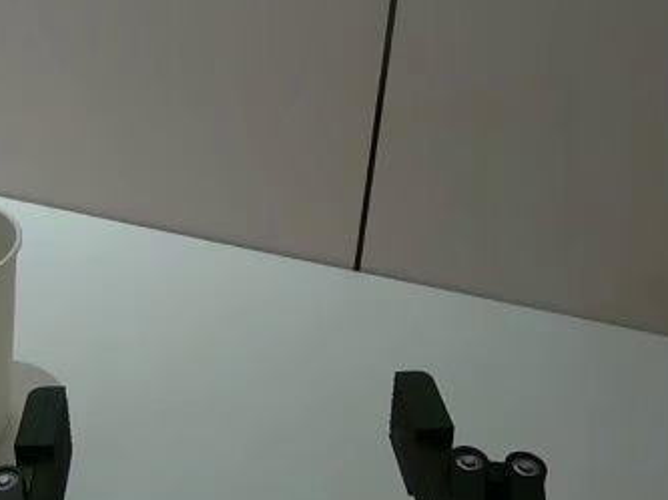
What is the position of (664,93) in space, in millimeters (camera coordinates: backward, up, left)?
(-482, 92, -189)

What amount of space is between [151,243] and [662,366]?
0.346 m

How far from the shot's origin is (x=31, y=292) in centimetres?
51.0

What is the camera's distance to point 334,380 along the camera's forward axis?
18.77 inches

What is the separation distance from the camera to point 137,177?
0.581 metres

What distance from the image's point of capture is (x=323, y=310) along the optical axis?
21.03 inches

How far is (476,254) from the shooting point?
0.561m

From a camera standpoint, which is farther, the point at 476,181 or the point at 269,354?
the point at 476,181

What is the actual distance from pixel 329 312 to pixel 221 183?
124 millimetres

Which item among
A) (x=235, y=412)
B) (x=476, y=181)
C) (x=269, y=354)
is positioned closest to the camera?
(x=235, y=412)

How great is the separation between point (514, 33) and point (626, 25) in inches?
2.36

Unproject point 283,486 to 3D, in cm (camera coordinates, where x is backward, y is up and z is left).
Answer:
(-40.4, -11.7, 2.6)

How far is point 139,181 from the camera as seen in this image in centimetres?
58.3

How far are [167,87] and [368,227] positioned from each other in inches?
6.79

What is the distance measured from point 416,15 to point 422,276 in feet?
0.608

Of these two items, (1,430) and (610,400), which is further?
(610,400)

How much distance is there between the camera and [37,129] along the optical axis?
576mm

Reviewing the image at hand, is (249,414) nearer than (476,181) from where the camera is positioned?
Yes

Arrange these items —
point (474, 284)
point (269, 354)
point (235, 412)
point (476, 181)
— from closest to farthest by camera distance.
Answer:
point (235, 412)
point (269, 354)
point (476, 181)
point (474, 284)

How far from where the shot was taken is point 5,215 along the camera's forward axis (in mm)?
371

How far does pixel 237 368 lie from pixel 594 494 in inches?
7.75

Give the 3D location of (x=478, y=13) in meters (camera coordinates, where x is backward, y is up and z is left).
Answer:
(-0.480, 0.142, -0.086)

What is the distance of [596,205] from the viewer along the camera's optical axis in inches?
20.70
